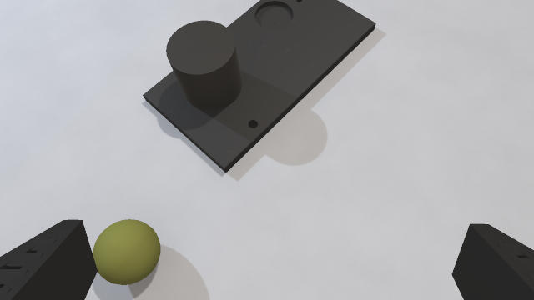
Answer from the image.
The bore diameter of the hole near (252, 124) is 0.7cm.
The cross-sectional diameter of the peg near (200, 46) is 4.8cm.
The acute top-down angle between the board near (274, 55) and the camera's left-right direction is 47 deg.
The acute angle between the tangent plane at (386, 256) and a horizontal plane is 0 deg.
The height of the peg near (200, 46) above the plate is 4.6cm.
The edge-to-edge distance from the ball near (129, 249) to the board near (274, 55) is 6.3cm.
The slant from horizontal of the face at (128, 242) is 24 deg.
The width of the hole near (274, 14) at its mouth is 3.4cm.
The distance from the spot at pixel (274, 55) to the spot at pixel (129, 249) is 18.7cm.
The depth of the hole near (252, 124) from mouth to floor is 0.7cm.
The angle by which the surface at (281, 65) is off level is 0 deg.
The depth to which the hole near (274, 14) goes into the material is 0.5cm.
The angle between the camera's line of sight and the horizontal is 65 deg.
